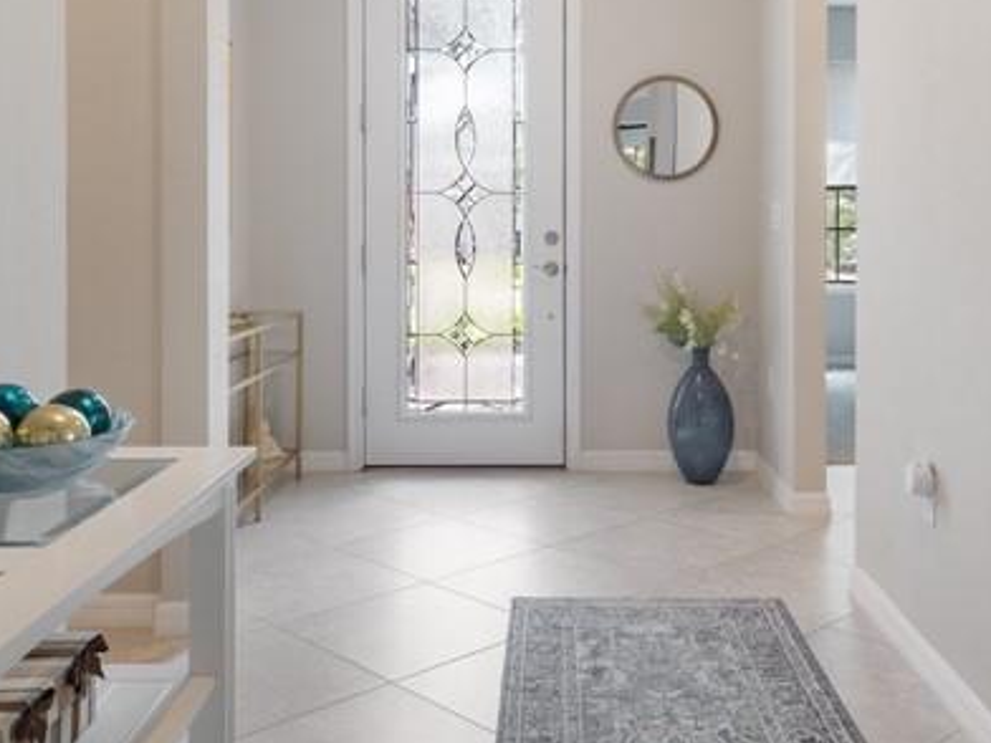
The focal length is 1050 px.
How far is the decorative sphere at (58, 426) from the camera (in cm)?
145.5
